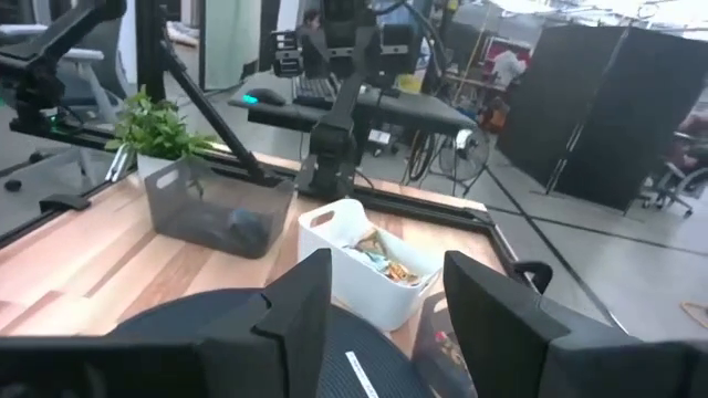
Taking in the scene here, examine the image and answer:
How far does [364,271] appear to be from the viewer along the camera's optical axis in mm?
444

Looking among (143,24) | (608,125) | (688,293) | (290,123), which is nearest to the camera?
(143,24)

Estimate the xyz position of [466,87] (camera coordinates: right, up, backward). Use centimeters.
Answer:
(144.4, 147.8, -466.9)

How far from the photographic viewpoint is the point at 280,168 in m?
0.817

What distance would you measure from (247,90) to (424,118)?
0.580m

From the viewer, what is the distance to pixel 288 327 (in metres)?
0.062

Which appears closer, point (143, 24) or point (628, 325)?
point (143, 24)

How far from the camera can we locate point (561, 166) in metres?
3.578

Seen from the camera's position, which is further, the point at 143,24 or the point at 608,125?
the point at 608,125

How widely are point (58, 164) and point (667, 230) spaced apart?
5282 mm

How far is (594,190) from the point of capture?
3616 millimetres

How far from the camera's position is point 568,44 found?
365.6 cm

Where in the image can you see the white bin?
(331,239)

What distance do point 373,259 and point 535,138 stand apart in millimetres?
4079

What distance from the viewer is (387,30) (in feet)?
1.491

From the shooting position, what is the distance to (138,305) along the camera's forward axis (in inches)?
16.06

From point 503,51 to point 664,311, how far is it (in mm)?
3316

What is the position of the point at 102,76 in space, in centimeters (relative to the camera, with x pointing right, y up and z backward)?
(-131.5, 64.8, -185.3)
